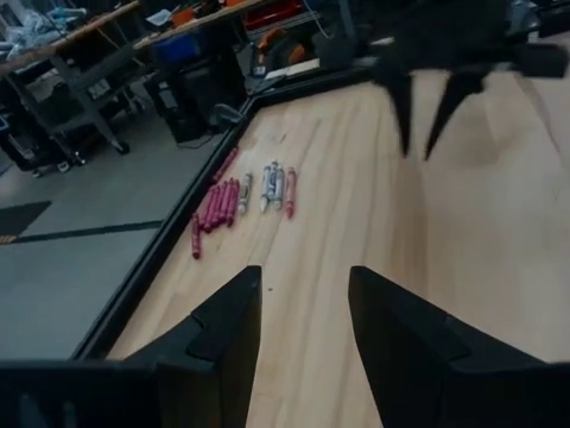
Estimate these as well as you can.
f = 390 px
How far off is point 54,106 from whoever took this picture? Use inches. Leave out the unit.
138.4
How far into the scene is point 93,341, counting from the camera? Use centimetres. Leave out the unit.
33.8
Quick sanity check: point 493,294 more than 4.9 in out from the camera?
Yes
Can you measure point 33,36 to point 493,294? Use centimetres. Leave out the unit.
379.3
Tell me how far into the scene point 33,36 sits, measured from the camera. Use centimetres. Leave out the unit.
301.7
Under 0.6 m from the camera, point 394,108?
Yes
